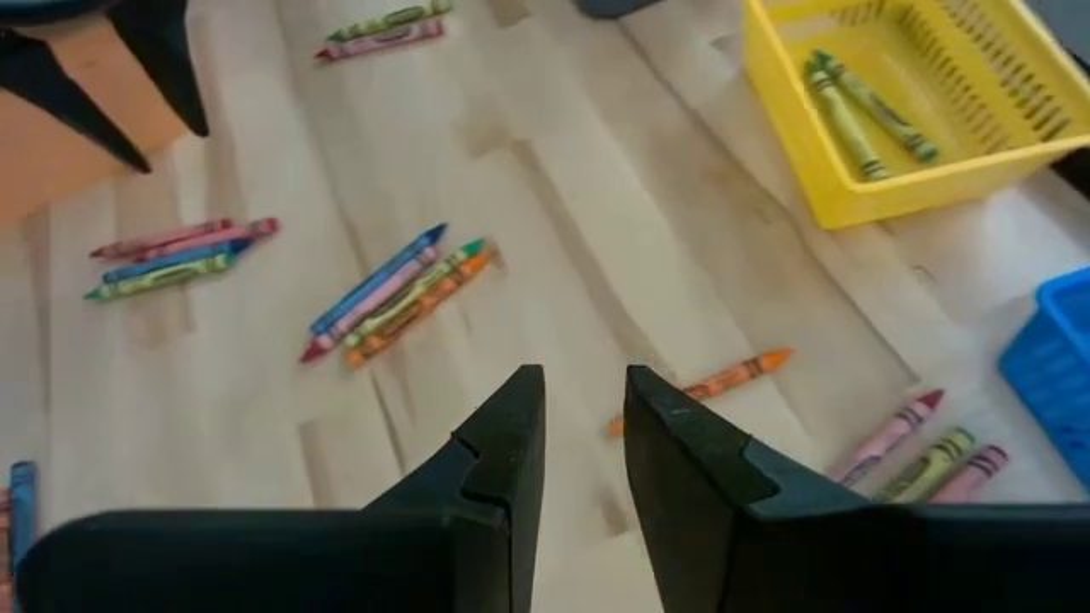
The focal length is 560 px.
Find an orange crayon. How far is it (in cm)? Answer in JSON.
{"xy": [368, 348], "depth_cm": 28.5}
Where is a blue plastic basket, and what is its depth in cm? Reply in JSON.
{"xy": [1046, 356], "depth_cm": 20.9}
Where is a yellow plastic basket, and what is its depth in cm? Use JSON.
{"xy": [963, 62], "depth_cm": 28.3}
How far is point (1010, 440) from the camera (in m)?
0.230
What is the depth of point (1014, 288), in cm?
25.7
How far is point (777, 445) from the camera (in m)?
0.243
